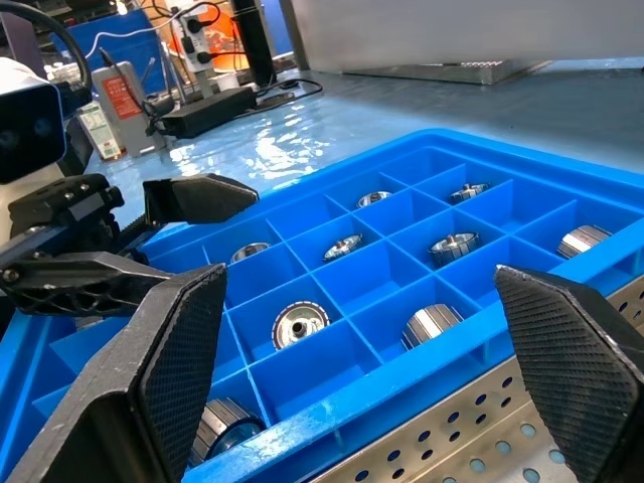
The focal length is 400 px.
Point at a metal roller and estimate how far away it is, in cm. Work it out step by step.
Pixel: (439, 317)
Edges: (402, 335), (455, 309)
Size in the image = sqrt((455 - 402)**2 + (335 - 309)**2) = 59 px
Physical size ~ 2.9 cm
Distance from the camera = focal length * physical size / size in the image = 400 * 2.9 / 59 = 19.7 cm
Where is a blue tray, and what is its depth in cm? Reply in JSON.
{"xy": [365, 291], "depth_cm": 25.6}
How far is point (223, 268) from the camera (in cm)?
10.1
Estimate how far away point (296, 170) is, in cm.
52.7
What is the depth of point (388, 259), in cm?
25.5
